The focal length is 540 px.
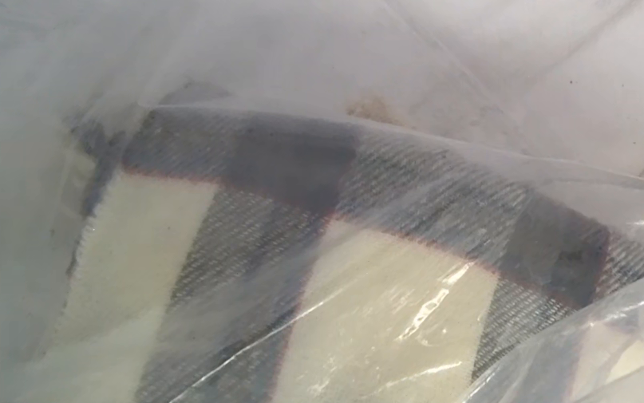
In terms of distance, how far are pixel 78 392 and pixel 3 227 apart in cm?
11.2

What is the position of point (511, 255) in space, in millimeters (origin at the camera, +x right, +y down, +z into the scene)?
(75, 20, 201)

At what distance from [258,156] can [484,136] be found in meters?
0.155

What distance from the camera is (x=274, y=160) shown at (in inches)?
8.38

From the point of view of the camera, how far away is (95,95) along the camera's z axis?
0.300 m

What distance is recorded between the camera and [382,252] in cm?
20.1

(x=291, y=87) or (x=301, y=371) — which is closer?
(x=301, y=371)

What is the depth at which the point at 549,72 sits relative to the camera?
326mm

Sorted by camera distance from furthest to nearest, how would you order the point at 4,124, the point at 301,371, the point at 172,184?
the point at 4,124 > the point at 172,184 > the point at 301,371

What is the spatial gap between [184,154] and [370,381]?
10.3cm

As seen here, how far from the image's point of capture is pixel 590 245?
204 millimetres

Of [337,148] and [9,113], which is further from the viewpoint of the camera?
[9,113]

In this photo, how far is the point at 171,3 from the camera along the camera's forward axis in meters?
0.312

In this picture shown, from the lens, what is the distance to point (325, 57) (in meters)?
0.313

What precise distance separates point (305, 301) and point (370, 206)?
40 mm

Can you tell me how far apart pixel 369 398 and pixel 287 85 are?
17.3cm

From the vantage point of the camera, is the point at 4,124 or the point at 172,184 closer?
the point at 172,184

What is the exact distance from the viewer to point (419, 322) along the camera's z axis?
19.6 cm

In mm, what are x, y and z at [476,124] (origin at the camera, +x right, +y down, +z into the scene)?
(93, -44, 313)

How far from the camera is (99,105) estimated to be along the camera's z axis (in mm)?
299

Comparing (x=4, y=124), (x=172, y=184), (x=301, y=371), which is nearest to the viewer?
(x=301, y=371)

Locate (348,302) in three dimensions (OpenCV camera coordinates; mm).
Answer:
(11, 34, 197)

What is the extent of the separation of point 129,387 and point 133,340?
0.047 ft
